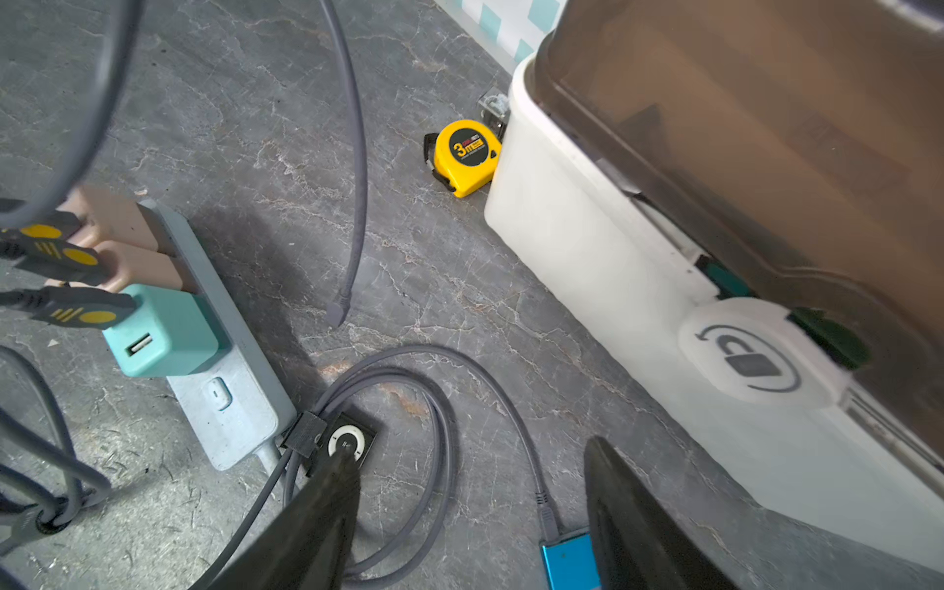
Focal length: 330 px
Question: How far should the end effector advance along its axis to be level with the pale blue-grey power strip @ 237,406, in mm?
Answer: 86

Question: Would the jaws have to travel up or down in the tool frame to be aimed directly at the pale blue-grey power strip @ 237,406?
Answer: down

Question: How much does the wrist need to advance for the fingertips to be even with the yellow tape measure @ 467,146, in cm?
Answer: 23.9

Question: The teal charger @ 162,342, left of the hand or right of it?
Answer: left

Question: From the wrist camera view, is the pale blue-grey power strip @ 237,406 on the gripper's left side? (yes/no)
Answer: Yes.

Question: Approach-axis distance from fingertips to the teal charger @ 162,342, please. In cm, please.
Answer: 7.1

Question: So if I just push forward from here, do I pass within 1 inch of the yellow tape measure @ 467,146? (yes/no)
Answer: No.

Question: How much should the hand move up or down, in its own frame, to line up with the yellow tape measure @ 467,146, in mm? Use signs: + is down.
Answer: -61

